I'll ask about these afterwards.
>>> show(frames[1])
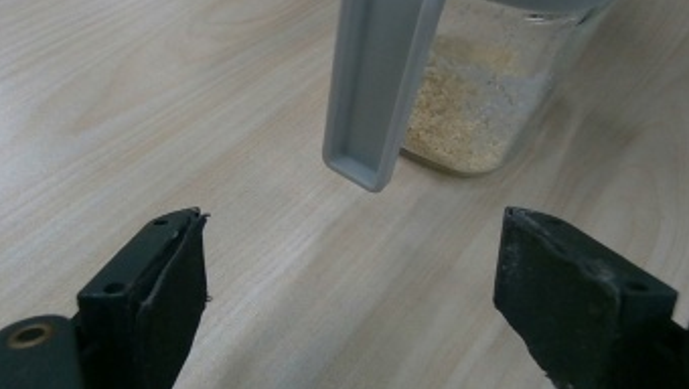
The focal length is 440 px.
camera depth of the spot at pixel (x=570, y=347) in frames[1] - 8cm
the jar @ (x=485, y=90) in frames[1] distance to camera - 14cm
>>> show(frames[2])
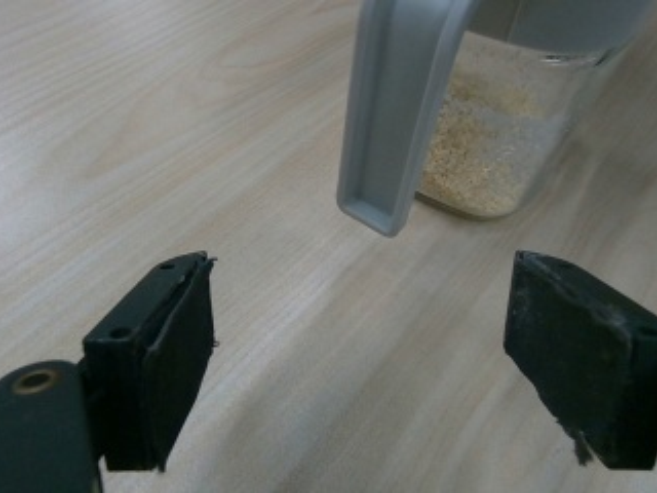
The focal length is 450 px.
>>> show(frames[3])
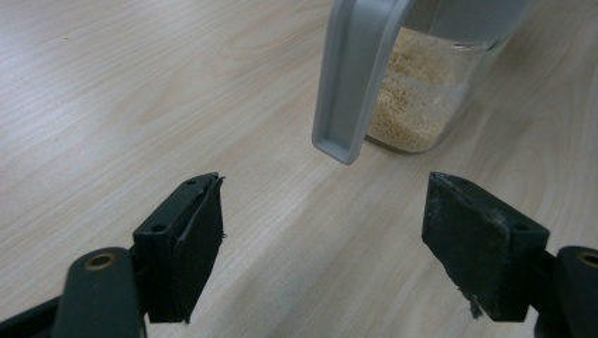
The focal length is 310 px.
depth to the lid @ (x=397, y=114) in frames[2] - 11cm
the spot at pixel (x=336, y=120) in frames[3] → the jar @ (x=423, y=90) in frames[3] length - 4cm
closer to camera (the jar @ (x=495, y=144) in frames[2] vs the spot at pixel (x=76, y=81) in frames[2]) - The jar @ (x=495, y=144) in frames[2]
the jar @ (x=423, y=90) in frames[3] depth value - 14cm
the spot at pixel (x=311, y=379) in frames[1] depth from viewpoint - 12cm
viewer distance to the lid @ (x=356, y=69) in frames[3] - 11cm
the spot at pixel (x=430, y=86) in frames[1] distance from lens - 14cm
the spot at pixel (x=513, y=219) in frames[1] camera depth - 9cm
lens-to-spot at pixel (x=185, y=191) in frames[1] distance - 16cm
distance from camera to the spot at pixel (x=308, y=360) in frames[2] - 13cm
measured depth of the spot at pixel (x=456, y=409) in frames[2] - 13cm
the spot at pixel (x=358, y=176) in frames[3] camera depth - 16cm
